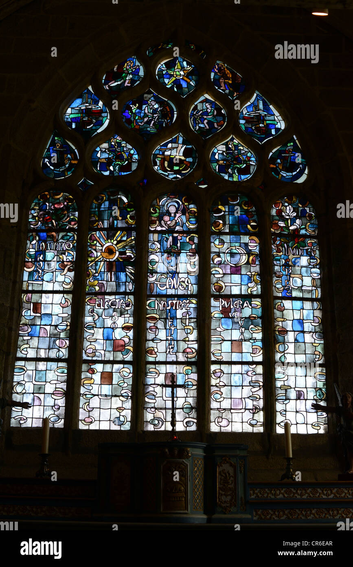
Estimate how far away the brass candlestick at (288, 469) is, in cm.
637.5
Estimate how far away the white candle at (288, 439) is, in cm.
643.0
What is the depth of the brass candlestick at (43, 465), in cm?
632.8
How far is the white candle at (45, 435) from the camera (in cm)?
637.5
